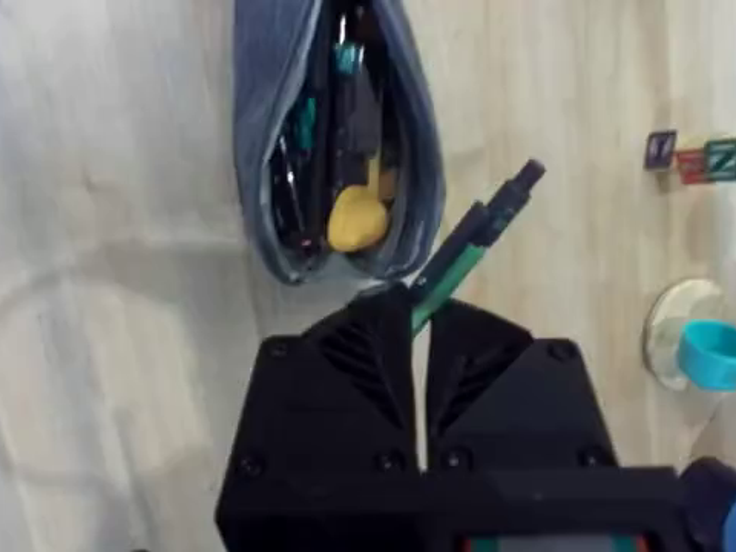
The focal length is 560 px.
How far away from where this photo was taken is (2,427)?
0.336 meters

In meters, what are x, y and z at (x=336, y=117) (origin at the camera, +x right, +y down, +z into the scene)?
(-0.018, -0.095, 0.335)

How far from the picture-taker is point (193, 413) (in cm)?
36.7

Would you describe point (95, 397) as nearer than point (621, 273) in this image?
Yes

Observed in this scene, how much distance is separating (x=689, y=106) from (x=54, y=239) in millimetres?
483

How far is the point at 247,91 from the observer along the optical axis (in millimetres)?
297

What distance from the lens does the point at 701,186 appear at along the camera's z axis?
472mm

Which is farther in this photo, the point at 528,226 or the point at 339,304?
the point at 528,226

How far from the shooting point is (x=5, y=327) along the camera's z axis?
0.329m

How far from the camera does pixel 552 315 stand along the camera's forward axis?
44.0 centimetres

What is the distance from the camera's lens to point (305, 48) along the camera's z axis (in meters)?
0.267

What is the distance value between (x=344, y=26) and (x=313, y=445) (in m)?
0.264

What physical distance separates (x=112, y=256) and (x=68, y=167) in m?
0.054

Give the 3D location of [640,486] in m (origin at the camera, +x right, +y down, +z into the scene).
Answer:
(0.050, 0.039, 0.099)

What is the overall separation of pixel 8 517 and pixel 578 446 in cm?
35.2

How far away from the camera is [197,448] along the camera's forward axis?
37.0 cm

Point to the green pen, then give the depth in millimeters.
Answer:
[466, 243], 183 millimeters

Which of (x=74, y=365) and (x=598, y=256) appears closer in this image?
(x=74, y=365)
